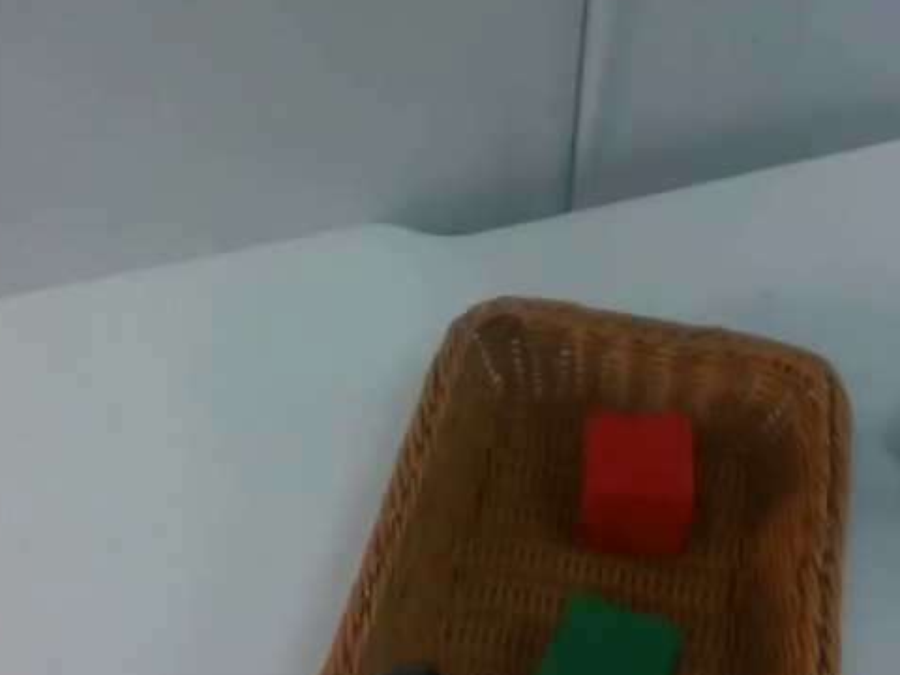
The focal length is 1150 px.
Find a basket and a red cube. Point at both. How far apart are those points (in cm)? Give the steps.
Basket: pixel (475, 561), depth ~ 54.4 cm
Red cube: pixel (636, 495), depth ~ 50.9 cm
Difference across the image ~ 7.8 cm
Depth difference = 54.4 - 50.9 = 3.5 cm
Straight-line distance = sqrt(difference across the image**2 + depth difference**2) = sqrt(7.8**2 + 3.5**2) = 8.5 cm
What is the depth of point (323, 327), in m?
0.655
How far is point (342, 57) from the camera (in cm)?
61.4
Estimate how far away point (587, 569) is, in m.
0.543
